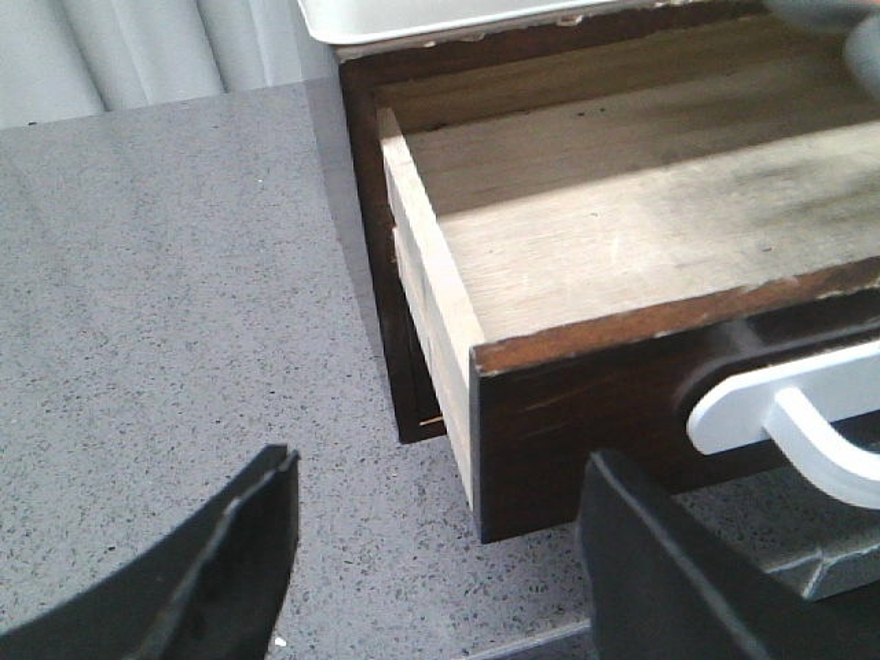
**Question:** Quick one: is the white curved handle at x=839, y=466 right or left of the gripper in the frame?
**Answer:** Right.

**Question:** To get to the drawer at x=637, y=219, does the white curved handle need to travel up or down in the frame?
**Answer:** Up.

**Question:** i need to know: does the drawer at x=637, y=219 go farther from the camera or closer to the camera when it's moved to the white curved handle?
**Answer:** Closer.

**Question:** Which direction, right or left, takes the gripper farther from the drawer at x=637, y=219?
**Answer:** Left.

